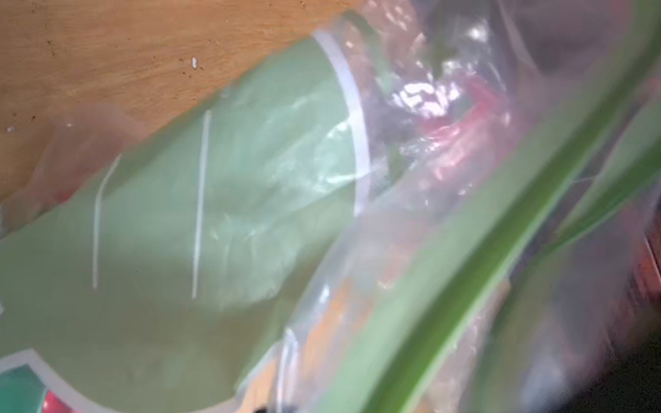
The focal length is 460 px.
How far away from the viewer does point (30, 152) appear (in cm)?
24.2

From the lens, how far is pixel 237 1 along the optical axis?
377 millimetres

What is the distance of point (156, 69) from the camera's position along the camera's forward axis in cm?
30.9

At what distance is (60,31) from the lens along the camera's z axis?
0.859 ft

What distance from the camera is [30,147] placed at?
0.242 meters

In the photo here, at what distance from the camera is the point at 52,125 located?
25.2cm

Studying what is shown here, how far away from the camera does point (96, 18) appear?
0.919ft
